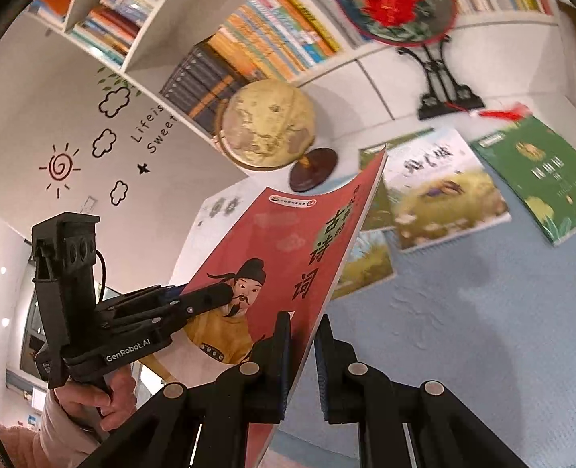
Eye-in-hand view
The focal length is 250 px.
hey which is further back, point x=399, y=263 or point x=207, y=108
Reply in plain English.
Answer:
It would be point x=207, y=108.
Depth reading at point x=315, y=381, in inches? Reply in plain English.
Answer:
Its depth is about 11.6 inches.
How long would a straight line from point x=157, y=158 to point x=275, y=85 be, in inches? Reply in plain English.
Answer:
I'd say 64.0 inches.
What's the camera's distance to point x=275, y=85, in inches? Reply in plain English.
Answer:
It's roughly 16.2 inches from the lens.
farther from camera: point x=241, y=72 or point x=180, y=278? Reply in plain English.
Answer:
That would be point x=180, y=278.
